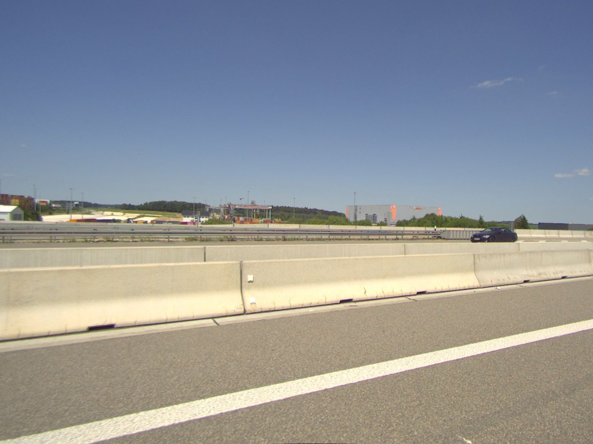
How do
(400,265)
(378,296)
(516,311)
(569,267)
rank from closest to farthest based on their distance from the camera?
(516,311) < (378,296) < (400,265) < (569,267)

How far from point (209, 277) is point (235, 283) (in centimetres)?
47

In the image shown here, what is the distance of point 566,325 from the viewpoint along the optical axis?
5.35m

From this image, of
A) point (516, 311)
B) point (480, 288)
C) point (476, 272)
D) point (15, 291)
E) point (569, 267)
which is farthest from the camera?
point (569, 267)

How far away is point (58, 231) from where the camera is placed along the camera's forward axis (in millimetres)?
20520

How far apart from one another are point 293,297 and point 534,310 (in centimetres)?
431

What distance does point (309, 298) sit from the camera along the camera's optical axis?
259 inches

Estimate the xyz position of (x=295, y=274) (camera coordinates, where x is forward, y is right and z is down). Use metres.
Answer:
(6.57, -0.01, 0.91)

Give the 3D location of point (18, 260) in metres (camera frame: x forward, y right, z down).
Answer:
(6.72, -4.90, 0.65)

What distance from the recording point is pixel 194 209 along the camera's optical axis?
25151 mm

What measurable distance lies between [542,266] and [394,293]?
584 centimetres

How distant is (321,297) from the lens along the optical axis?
21.7 ft

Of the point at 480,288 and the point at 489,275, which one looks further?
the point at 489,275

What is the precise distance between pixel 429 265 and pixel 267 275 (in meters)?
3.99

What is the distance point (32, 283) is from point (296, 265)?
3.79 m

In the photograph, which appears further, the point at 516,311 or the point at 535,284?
the point at 535,284

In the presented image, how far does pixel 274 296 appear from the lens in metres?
6.26

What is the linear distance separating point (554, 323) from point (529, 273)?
17.2ft

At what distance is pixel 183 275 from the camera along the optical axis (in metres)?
5.70

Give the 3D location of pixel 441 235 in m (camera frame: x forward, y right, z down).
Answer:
(35.28, 14.37, 1.23)

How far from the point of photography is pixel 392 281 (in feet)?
24.8

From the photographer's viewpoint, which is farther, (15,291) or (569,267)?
(569,267)

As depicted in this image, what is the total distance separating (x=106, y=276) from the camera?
5.22 metres
